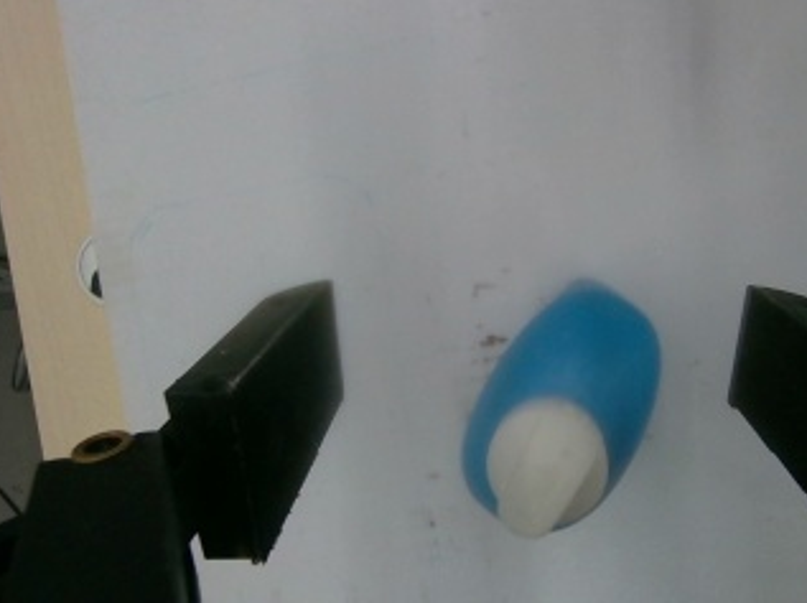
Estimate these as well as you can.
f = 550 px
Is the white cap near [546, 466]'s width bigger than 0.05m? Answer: No.
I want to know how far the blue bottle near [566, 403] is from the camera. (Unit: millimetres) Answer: 155mm.
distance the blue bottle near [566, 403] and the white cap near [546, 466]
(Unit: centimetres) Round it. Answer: 2cm.
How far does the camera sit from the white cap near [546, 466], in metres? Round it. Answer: 0.14m.
